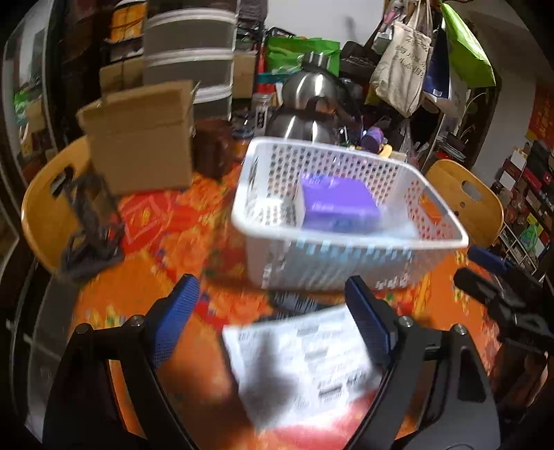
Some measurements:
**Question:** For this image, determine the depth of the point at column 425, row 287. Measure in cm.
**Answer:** Along the camera's viewing axis, the point at column 425, row 287 is 27.9 centimetres out.

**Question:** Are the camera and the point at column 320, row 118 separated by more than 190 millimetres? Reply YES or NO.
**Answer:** YES.

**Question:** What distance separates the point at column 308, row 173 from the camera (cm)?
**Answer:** Looking through the camera, the point at column 308, row 173 is about 35.5 centimetres away.

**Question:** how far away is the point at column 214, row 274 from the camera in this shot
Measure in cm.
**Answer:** The z-distance from the camera to the point at column 214, row 274 is 27.3 centimetres.

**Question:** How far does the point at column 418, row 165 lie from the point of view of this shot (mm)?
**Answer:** The depth of the point at column 418, row 165 is 791 millimetres.

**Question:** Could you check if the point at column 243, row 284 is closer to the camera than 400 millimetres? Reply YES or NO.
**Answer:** YES.

